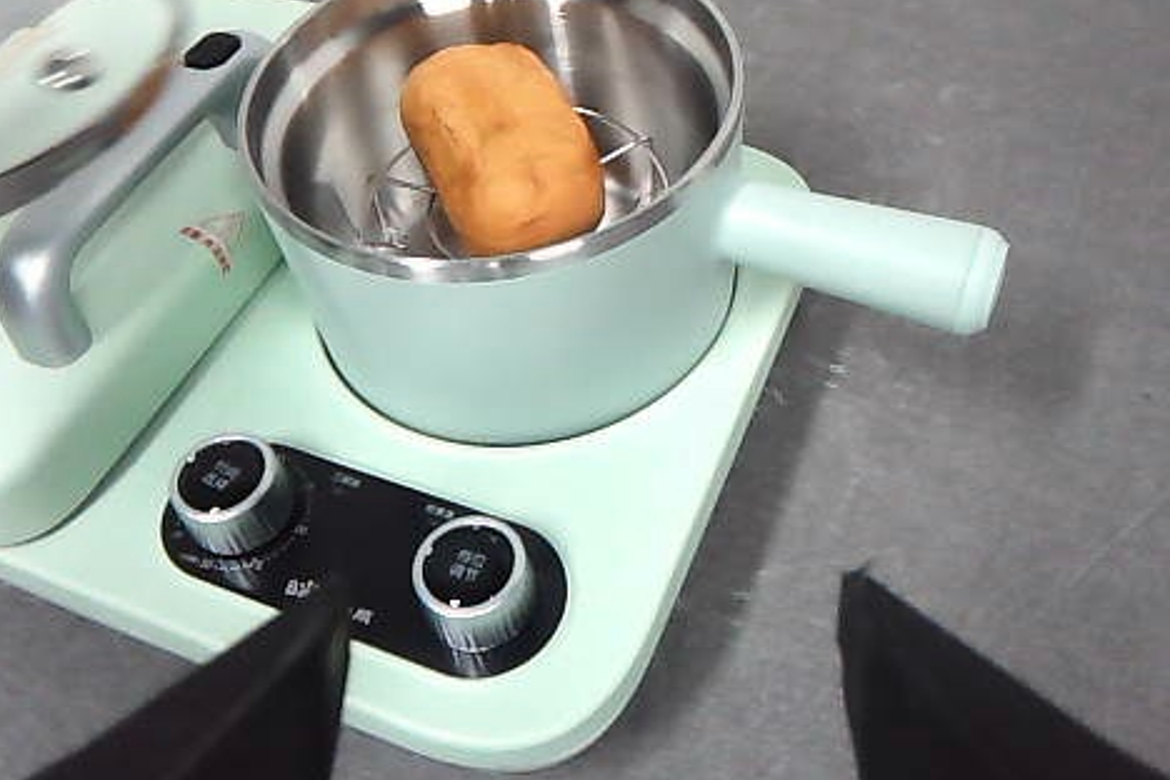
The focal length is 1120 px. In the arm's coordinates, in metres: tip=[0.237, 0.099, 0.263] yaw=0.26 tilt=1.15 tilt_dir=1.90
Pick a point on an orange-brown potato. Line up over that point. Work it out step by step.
Orange-brown potato: at (501, 141)
Spot straight below the gripper: below the picture
Offset right in the picture ~ -0.042 m
Offset up in the picture ~ 0.217 m
Picture right, in the arm's axes = (cos(yaw), sin(yaw)) = (cos(0.26), sin(0.26)) = (0.966, 0.257)
Picture up, in the arm's axes = (-sin(yaw), cos(yaw)) = (-0.257, 0.966)
Move = offset right * picture right + offset up * picture up = -0.042 * (0.966, 0.257) + 0.217 * (-0.257, 0.966) = (-0.096, 0.199) m
Target = tip + move = (0.237, 0.099) + (-0.096, 0.199) = (0.141, 0.298) m
Distance to move = sqrt((-0.096)**2 + 0.199**2) = 0.221 m
Lined up before the move (within 0.02 m)? 0.221 >= 0.02, so no
